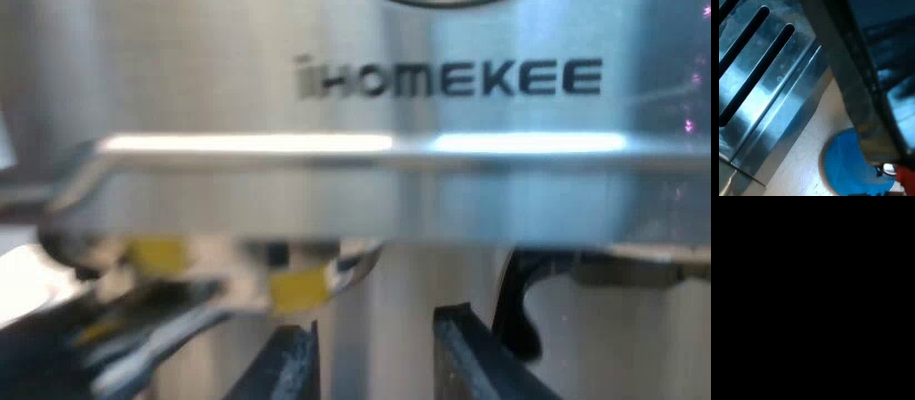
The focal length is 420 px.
Q: Please report the distance between the lens and point (735, 21). In cm, please. A rough figure will do.
A: 23 centimeters
Q: Estimate, in the real 3D scene, the distance from point (831, 138) to the blue tamper near (844, 165). In cm, please. A rough figure will do.
A: 3 centimeters
Q: depth check: the blue tamper near (844, 165) vs point (756, 156), which is farther
A: the blue tamper near (844, 165)
Q: Point (828, 179) or point (719, 18): which one is farther away from the camera?
A: point (828, 179)
Q: how far is it point (753, 71) to point (735, 21)
In cm, please. A rough figure will do.
A: 3 centimeters
